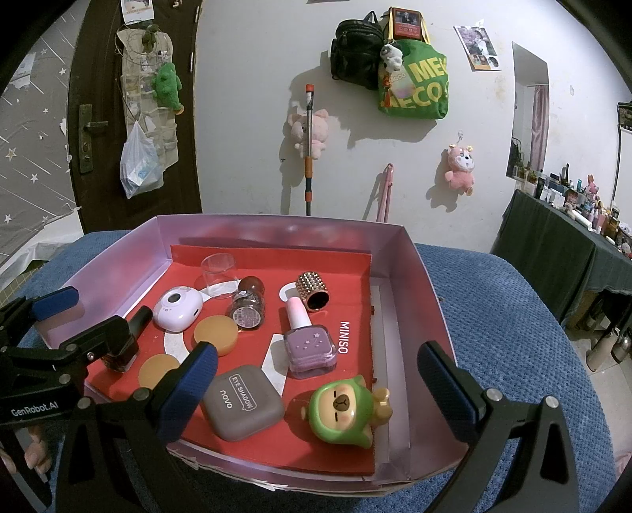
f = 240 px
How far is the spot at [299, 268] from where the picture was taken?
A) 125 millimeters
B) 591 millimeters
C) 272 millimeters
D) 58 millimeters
C
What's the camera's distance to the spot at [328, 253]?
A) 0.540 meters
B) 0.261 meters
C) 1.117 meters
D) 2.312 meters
B
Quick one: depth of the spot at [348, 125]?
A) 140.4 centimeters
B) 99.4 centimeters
B
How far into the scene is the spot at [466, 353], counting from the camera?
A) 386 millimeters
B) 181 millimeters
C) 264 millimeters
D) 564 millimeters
B
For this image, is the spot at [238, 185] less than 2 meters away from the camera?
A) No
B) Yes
B
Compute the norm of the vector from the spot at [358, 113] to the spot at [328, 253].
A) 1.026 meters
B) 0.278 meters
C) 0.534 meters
A
